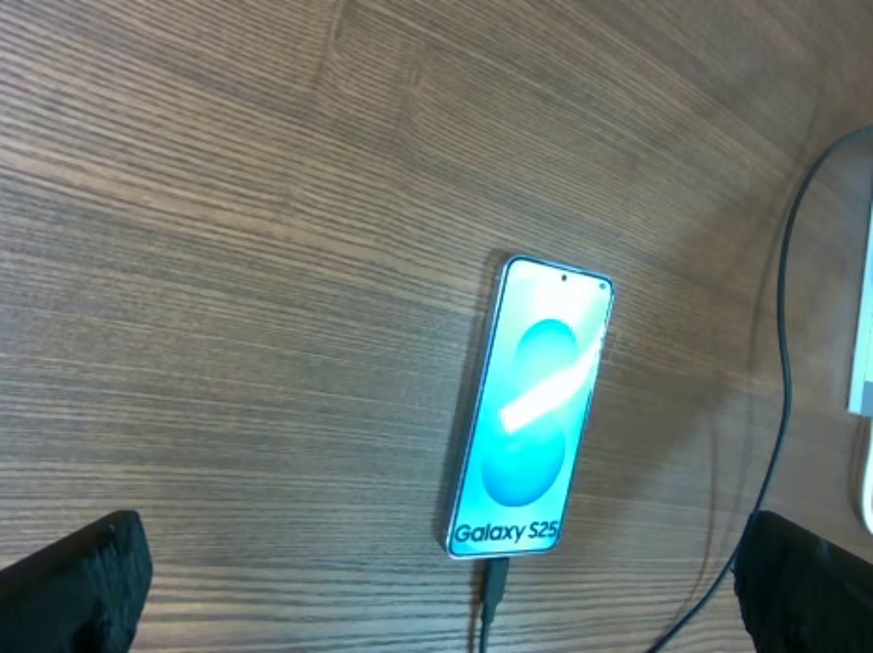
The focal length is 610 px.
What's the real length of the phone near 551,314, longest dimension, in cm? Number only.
14.5
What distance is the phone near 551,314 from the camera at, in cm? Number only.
29.1
